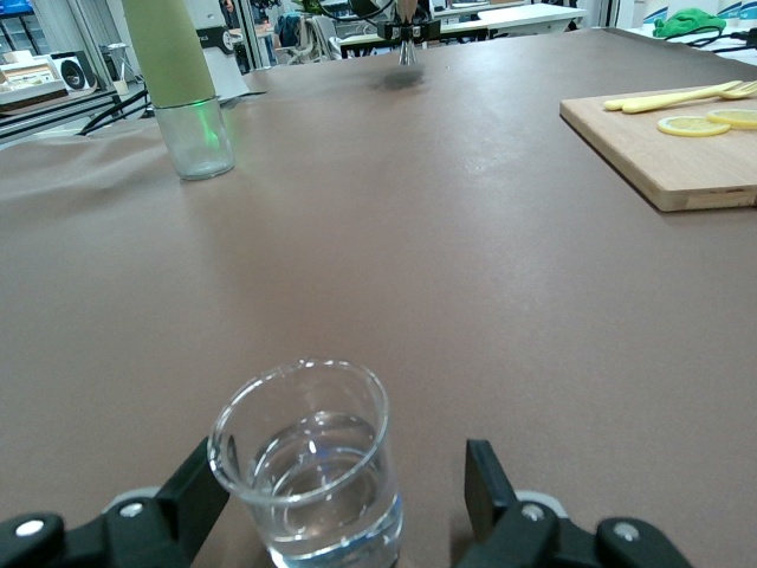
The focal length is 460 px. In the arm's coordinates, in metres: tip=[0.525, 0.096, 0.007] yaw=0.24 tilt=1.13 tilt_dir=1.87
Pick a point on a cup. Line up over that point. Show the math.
Cup: at (298, 443)
Going straight down, the gripper lands at: (350, 452)
Gap right in the picture ≈ -0.012 m
Gap up in the picture ≈ -0.011 m
Picture right, in the arm's axes = (cos(yaw), sin(yaw)) = (cos(0.24), sin(0.24)) = (0.971, 0.238)
Picture up, in the arm's axes = (-sin(yaw), cos(yaw)) = (-0.238, 0.971)
Move = gap right · picture right + gap up · picture up = -0.012 · (0.971, 0.238) + (-0.011) · (-0.238, 0.971) = (-0.009, -0.014) m
Target = tip + move = (0.525, 0.096) + (-0.009, -0.014) = (0.516, 0.082) m
Distance to move = √((-0.009)² + (-0.014)²) = 0.017 m
Lined up before the move (within 0.02 m)? 0.017 < 0.02, so yes
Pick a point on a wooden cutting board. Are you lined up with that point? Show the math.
Wooden cutting board: at (681, 174)
Going straight down, the gripper lands at: (350, 452)
Gap right in the picture ≈ 0.240 m
Gap up in the picture ≈ 0.221 m
Picture right, in the arm's axes = (cos(yaw), sin(yaw)) = (cos(0.24), sin(0.24)) = (0.971, 0.238)
Picture up, in the arm's axes = (-sin(yaw), cos(yaw)) = (-0.238, 0.971)
Move = gap right · picture right + gap up · picture up = 0.240 · (0.971, 0.238) + 0.221 · (-0.238, 0.971) = (0.180, 0.272) m
Target = tip + move = (0.525, 0.096) + (0.180, 0.272) = (0.705, 0.368) m
Distance to move = √(0.180² + 0.272²) = 0.326 m
Lined up (within 0.02 m)? 0.326 ≥ 0.02, so no
